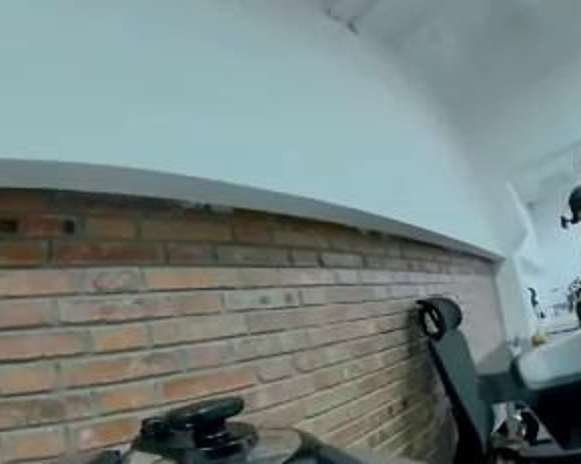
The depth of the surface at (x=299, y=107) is 94.2 centimeters.
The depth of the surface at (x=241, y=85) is 79.7 centimeters.
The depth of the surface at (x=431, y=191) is 149.3 centimeters.
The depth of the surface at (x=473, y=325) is 178.2 centimeters.
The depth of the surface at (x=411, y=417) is 100.7 centimeters.
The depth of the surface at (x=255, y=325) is 69.5 centimeters.
